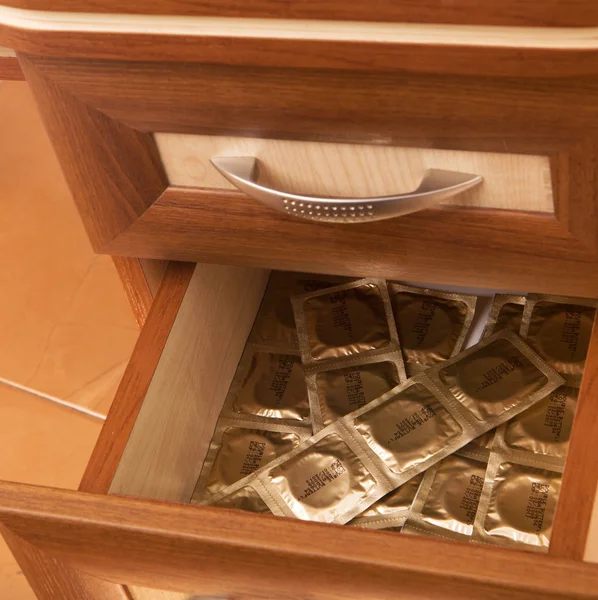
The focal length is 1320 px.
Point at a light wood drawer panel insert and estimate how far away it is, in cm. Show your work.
Pixel: (359, 169)
Opposite edges: (161, 154), (551, 184)
Size in the image = √((551 − 161)² + (184 − 154)²) = 391 px
Real size ≈ 19.9 cm
Distance from the camera = focal length × real size / size in the image = 1320 × 19.9 / 391 = 67.2 cm
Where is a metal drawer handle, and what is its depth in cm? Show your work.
Pixel: (345, 206)
Opposite edges: (213, 164), (477, 184)
Size in the image = √((477 − 213)² + (184 − 164)²) = 265 px
Real size ≈ 13.3 cm
Distance from the camera = focal length × real size / size in the image = 1320 × 13.3 / 265 = 66.2 cm
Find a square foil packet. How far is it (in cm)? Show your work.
Pixel: (243, 452)
Opposite edges: (191, 498), (304, 427)
Size in the image = √((304 − 191)² + (498 − 427)²) = 133 px
Real size ≈ 8.9 cm
Distance from the camera = focal length × real size / size in the image = 1320 × 8.9 / 133 = 88.3 cm
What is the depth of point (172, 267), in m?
0.81
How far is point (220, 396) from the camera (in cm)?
89.6
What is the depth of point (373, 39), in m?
0.60
